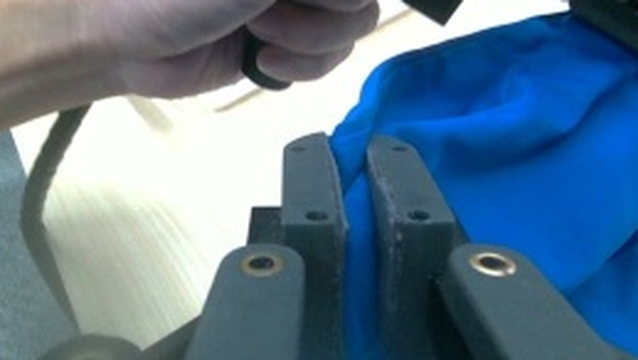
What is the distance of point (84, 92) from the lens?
18.6 cm

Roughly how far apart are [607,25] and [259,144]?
0.211 meters

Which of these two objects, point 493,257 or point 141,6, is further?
point 141,6

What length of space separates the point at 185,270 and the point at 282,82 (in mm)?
112

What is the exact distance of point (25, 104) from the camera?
0.181m

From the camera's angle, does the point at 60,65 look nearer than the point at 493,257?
No

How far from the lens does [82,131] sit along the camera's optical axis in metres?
0.360

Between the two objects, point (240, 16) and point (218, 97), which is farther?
point (218, 97)

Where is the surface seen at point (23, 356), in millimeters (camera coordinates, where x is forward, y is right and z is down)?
(1034, -574, 341)

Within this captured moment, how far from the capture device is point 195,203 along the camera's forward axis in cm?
29.4

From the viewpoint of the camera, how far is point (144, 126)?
1.160 feet

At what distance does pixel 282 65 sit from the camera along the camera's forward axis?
0.626 feet

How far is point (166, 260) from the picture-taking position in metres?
0.269

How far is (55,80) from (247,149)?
0.153m

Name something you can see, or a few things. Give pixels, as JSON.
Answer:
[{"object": "blue cloth", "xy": [565, 156]}]

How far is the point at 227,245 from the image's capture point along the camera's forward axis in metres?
0.270

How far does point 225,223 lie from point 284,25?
13.4cm

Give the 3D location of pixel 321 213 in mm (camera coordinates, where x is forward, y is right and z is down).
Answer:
(82, 0, 5)
